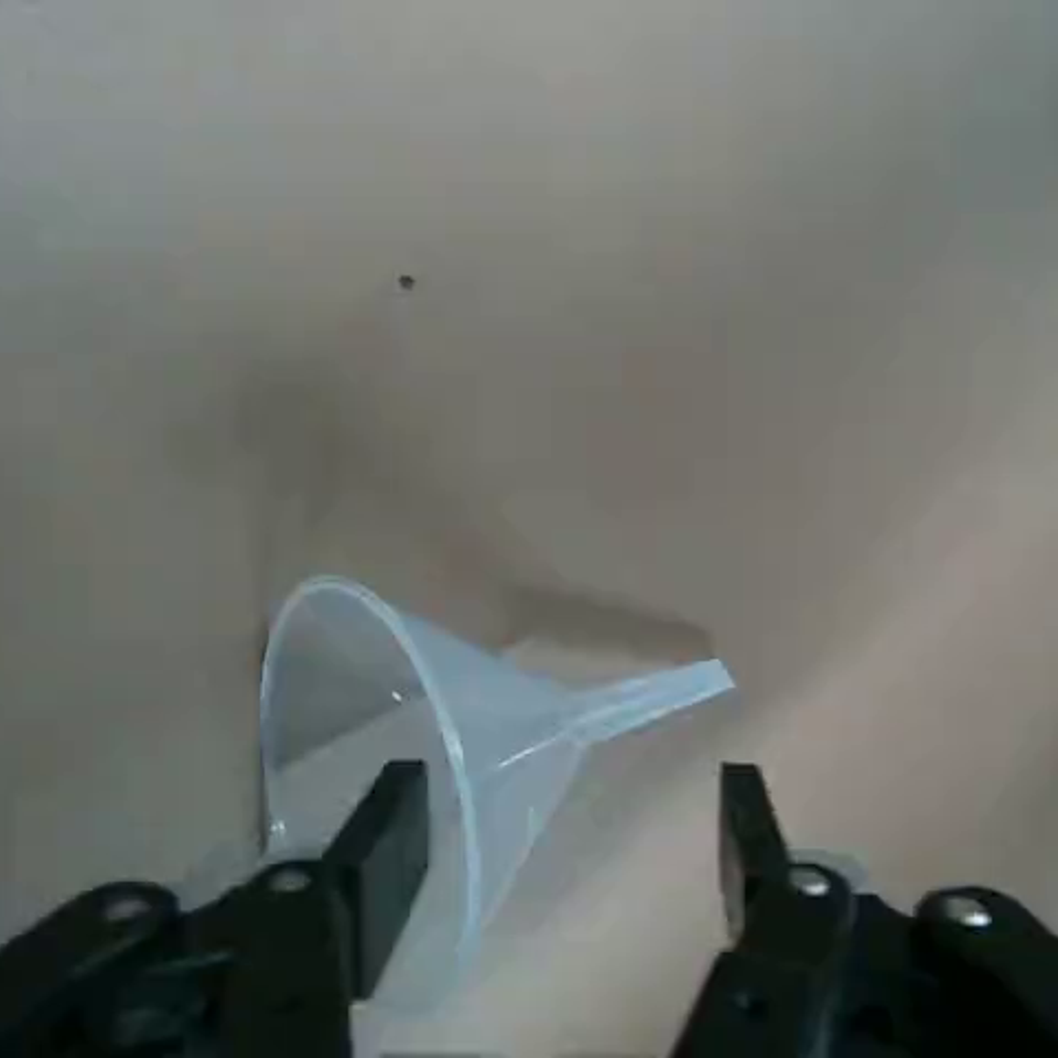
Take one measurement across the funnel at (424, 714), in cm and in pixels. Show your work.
Physical size ≈ 8.1 cm
Endpoints: (293, 592), (544, 827)
Size in the image = √((544 − 293)² + (827 − 592)²) = 344 px
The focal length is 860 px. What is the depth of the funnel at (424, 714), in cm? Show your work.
Distance from the camera = focal length × physical size / size in the image = 860 × 8.1 / 344 = 20.2 cm
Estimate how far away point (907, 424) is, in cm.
28.5
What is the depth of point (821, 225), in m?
0.249
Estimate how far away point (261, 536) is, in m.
0.198
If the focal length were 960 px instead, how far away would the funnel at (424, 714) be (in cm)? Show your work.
Distance from the camera = focal length × physical size / size in the image = 960 × 8.1 / 344 = 22.6 cm
